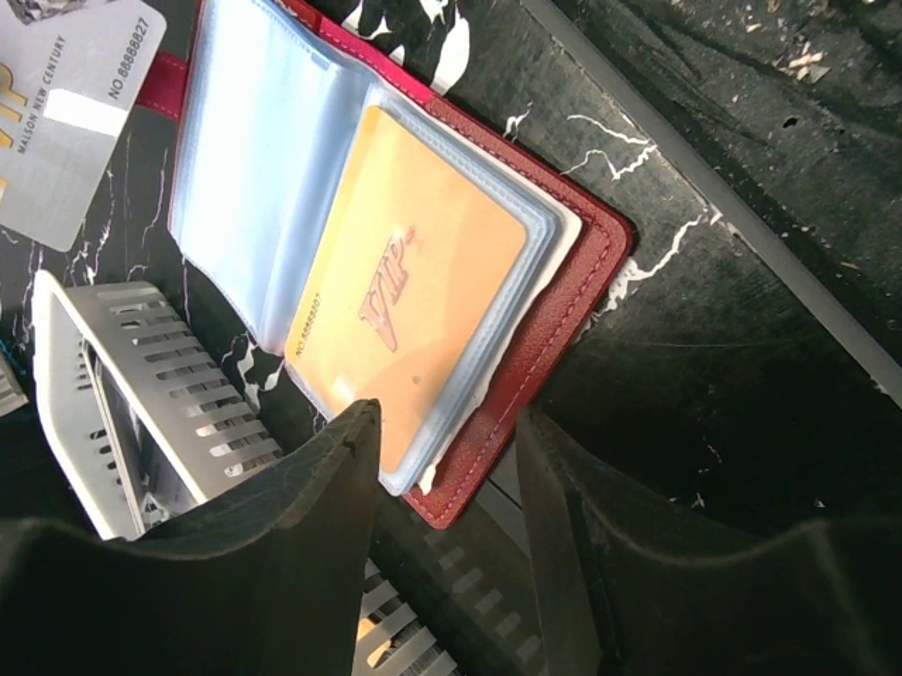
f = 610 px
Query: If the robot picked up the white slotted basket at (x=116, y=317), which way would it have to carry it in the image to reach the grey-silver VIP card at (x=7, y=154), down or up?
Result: up
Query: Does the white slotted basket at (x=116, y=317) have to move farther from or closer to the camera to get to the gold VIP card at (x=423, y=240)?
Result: closer
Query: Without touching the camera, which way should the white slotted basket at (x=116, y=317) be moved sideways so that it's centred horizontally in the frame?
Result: right
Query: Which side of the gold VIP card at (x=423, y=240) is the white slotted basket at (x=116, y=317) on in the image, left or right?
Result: left
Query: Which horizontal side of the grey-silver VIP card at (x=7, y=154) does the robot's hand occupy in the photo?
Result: right
